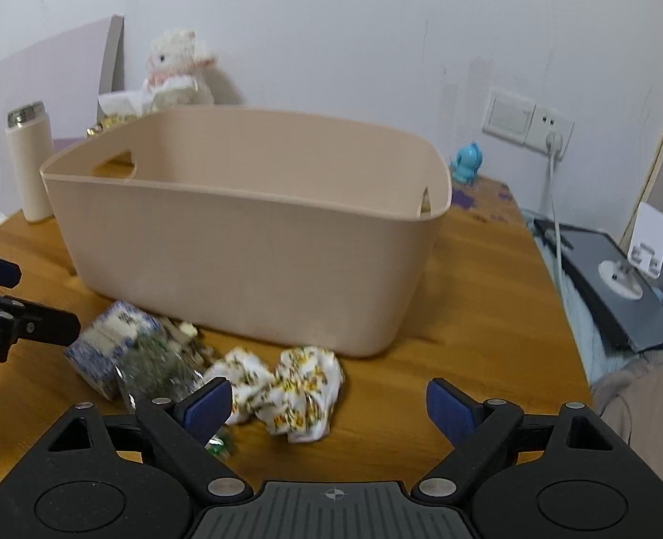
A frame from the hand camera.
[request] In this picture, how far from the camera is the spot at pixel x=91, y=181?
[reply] About 17.3 cm.
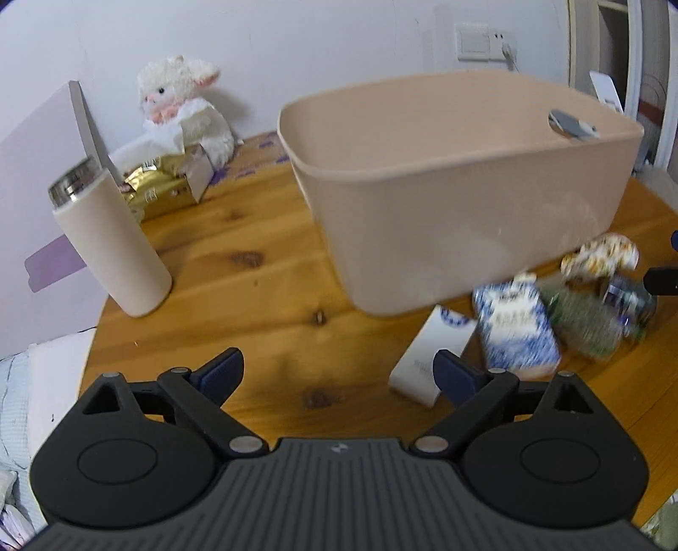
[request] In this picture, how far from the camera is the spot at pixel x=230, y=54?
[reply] About 45.7 cm.
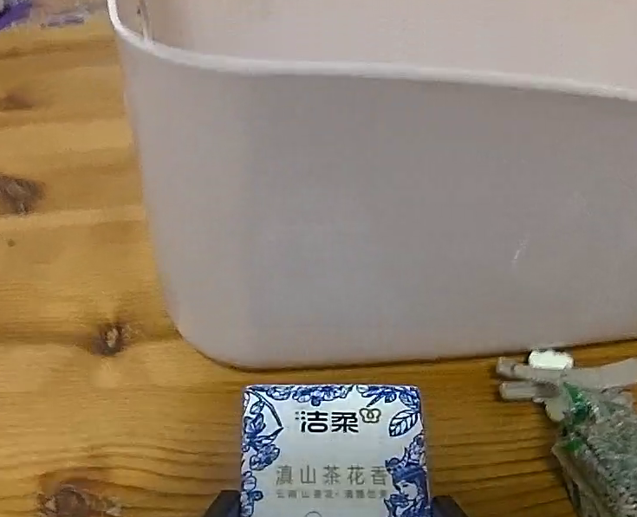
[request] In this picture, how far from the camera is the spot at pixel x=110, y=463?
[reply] About 18.5 cm.
